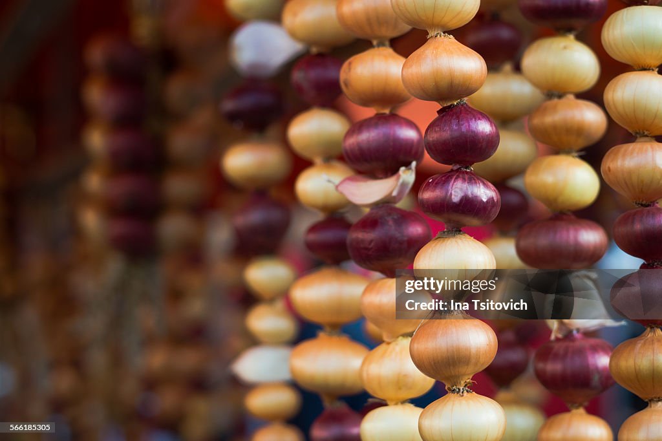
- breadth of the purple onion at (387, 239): 1.6 in
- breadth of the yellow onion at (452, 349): 1.6 in
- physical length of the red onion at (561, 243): 1.9 in
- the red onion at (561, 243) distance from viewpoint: 23.9 in
